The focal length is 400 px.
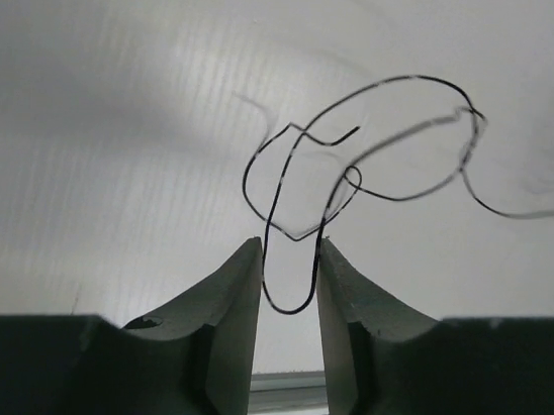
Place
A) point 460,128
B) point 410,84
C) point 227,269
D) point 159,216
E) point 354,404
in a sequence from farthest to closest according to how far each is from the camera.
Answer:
point 460,128 > point 410,84 > point 159,216 > point 227,269 > point 354,404

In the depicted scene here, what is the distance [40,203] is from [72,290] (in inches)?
2.02

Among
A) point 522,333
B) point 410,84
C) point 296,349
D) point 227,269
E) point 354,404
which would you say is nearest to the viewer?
point 522,333

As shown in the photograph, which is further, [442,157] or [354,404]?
[442,157]

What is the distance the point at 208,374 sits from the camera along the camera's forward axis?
0.073 m

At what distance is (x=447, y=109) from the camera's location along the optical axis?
25.3 centimetres

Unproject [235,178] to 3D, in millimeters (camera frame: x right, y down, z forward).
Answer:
(-23, -16, 218)

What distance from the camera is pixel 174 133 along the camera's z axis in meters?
0.196

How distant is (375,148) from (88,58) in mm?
163

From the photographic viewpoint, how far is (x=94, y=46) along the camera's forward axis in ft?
0.554

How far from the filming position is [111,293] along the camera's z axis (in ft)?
0.723

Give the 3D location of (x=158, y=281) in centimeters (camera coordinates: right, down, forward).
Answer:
(-6.7, 4.2, 22.8)

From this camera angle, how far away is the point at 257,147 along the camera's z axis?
21.5cm

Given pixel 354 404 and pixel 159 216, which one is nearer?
pixel 354 404

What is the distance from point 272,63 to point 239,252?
0.372ft

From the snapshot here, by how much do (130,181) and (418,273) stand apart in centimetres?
22.4

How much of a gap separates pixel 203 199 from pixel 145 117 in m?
0.053

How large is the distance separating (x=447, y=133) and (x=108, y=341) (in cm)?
26.5

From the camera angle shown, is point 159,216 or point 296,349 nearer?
point 159,216

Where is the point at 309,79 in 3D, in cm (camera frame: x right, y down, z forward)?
(1.8, -6.9, 21.0)

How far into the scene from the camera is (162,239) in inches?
8.56

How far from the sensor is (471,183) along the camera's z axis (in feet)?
0.953

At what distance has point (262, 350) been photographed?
0.282m
